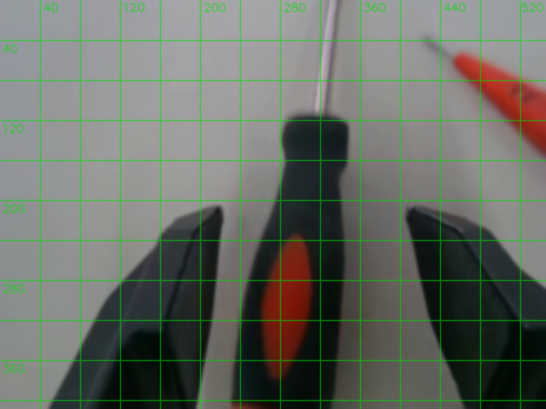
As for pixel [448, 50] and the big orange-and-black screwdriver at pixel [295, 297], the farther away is pixel [448, 50].
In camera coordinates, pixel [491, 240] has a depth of 3 inches.
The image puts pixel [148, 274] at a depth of 3 inches.
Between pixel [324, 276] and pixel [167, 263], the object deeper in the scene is pixel [324, 276].
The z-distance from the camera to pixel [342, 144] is 5 inches.
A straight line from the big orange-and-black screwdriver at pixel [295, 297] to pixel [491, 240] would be 2 inches long.
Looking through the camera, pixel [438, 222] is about 3 inches away.
